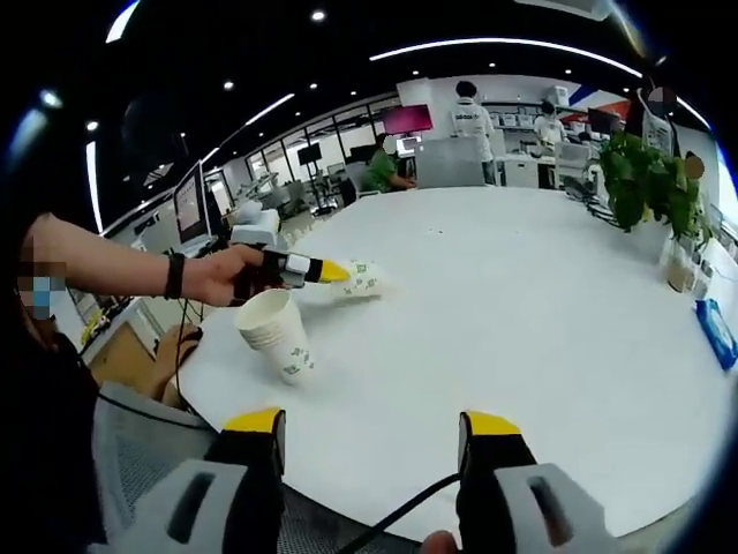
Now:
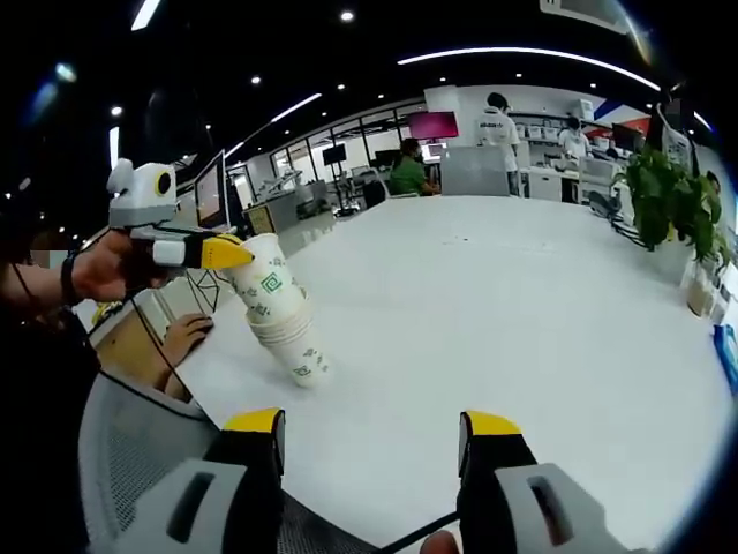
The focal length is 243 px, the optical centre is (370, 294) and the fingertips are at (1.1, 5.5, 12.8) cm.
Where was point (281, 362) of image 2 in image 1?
[271, 363]
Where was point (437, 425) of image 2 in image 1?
[427, 416]
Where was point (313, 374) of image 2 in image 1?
[301, 372]
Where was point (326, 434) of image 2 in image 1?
[320, 429]
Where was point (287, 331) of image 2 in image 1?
[275, 333]
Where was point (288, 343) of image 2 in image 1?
[277, 344]
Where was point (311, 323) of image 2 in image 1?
[297, 323]
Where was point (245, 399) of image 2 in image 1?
[239, 401]
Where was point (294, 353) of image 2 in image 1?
[283, 353]
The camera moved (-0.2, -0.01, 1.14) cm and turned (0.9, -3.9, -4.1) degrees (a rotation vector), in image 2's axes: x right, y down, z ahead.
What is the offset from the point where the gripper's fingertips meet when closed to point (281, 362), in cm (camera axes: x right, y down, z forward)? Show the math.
In image 1: (271, 363)
Lens distortion: small
With the camera's turn undone = (271, 363) rotated by (-0.9, 3.9, 4.1) degrees = (285, 359)
Shift in x = 285 − 281 = 4 px, too small to triangulate
Estimated depth ≈ 25.6 cm
Right of the camera ≈ -10.1 cm
Down from the camera ≈ 7.9 cm
Offset = (right, down, depth) − fingertips = (-10.1, 7.9, 25.6) − (1.1, 5.5, 12.8) = (-11.2, 2.4, 12.8) cm
Between the fingers? no
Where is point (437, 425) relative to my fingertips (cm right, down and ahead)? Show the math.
In image 1: (427, 416)
Lens distortion: too large to triangulate
Estimated depth ≈ 20.4 cm
Right of the camera ≈ 6.5 cm
Down from the camera ≈ 12.7 cm
Offset = (right, down, depth) − fingertips = (6.5, 12.7, 20.4) − (1.1, 5.5, 12.8) = (5.4, 7.2, 7.6) cm
Between the fingers? no
